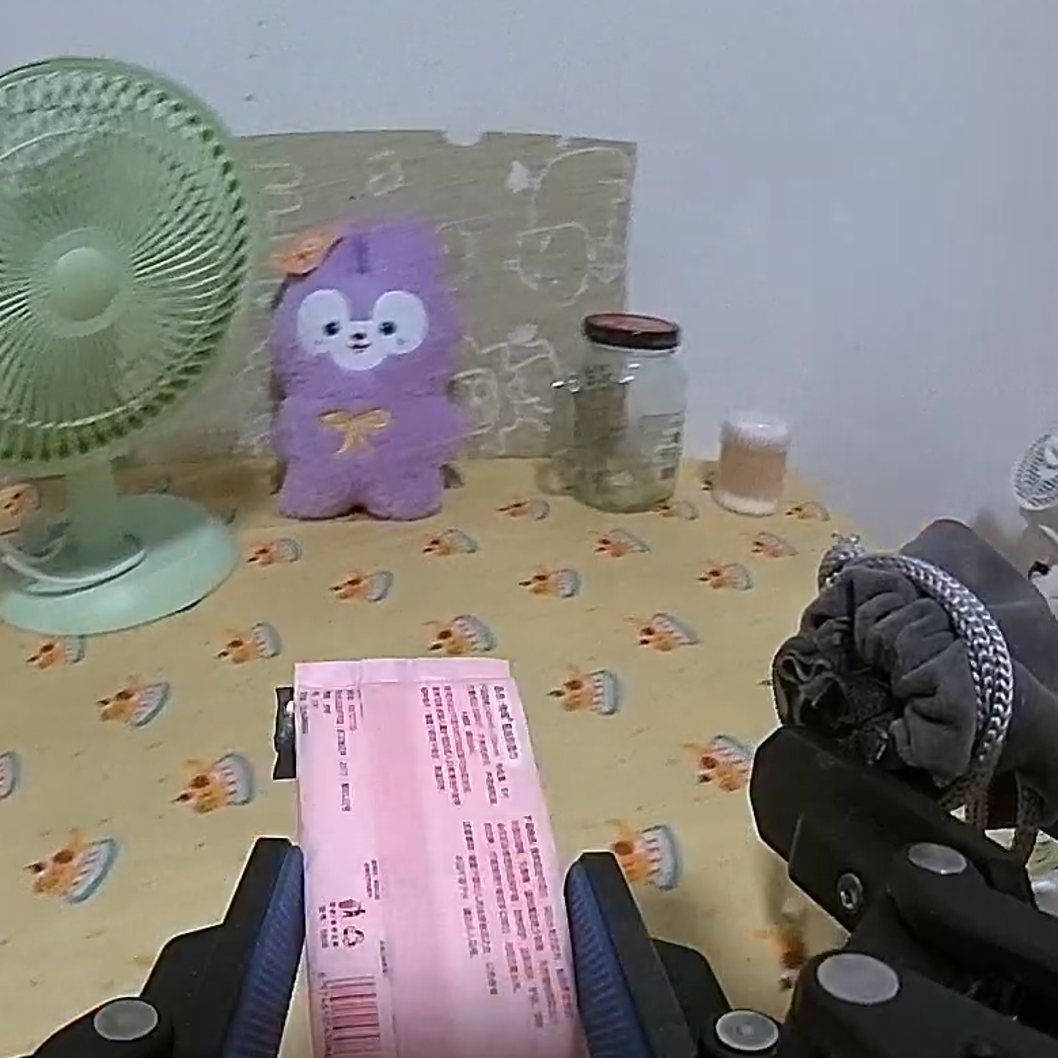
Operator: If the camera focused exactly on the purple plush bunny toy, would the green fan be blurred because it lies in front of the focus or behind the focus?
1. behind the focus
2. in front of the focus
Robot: 2.
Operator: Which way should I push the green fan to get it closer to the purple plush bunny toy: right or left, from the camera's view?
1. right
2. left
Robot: 1.
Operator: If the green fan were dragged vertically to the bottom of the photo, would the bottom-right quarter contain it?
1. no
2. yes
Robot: 1.
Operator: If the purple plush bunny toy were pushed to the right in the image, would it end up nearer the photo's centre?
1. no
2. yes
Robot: 2.
